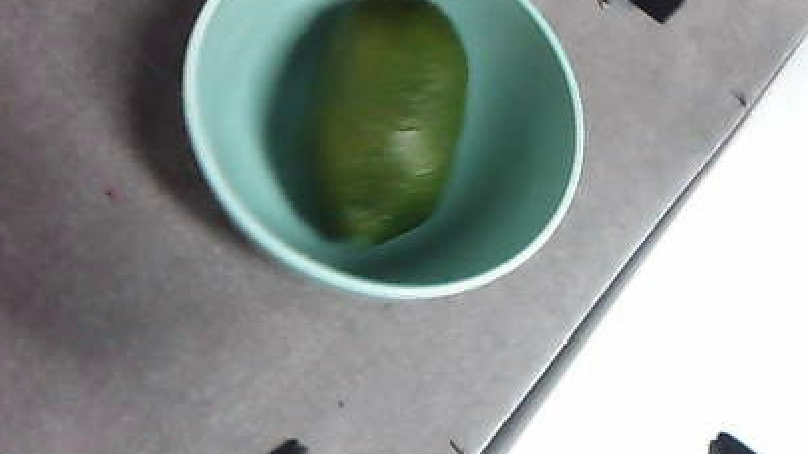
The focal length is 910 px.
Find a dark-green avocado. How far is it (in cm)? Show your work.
Location: (378, 119)
Opposite edges: (313, 109), (460, 130)
Apparent span = sqrt((460 - 313)**2 + (130 - 109)**2) = 148 px
Real span ~ 4.7 cm
Distance = focal length * real span / apparent span = 910 * 4.7 / 148 = 28.9 cm
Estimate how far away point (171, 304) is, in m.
0.28
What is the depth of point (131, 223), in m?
0.28
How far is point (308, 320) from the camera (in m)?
0.30
